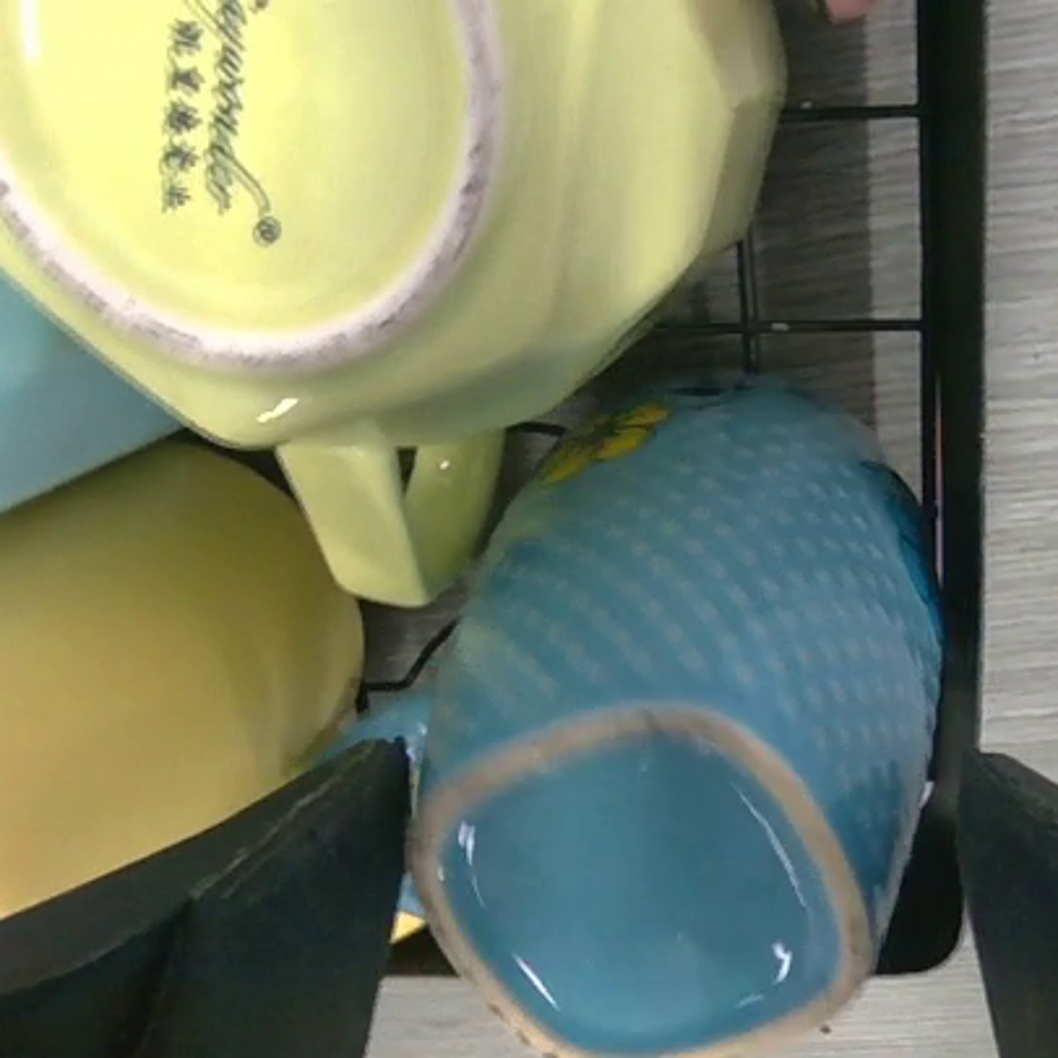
> Which way, right or left in the camera's view, would the light blue cup located at (663, 728) move if kicked on the side turned toward the yellow cup located at (355, 209)?
right
> Would light from a torch held at the yellow cup located at (355, 209) have to travel left or right across the picture to reach the light blue cup located at (663, 728)?
right
